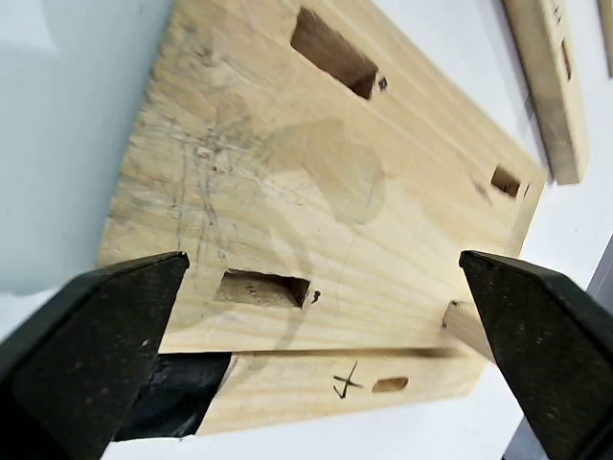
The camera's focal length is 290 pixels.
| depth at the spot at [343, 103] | 11.6 centimeters |
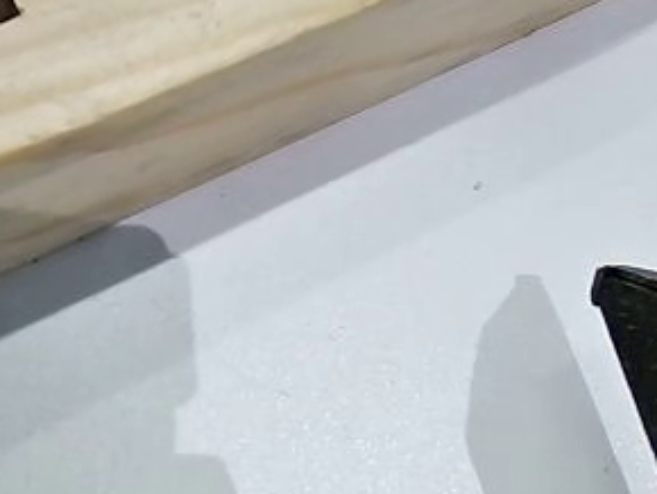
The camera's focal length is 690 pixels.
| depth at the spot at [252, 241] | 11.8 centimeters |
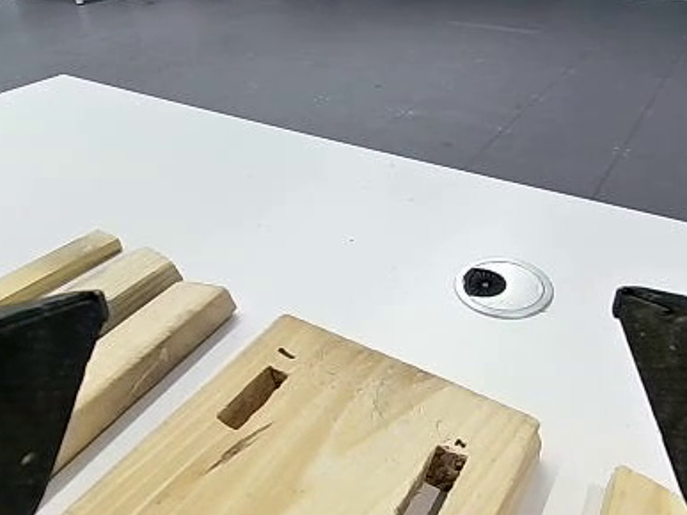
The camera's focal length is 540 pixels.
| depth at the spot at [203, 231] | 40.8 centimeters |
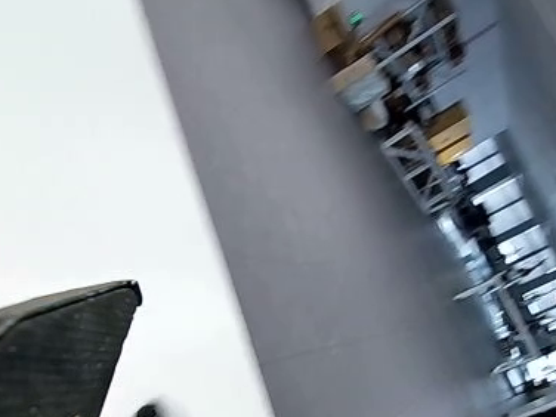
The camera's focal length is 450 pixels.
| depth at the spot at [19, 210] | 32.8 centimeters |
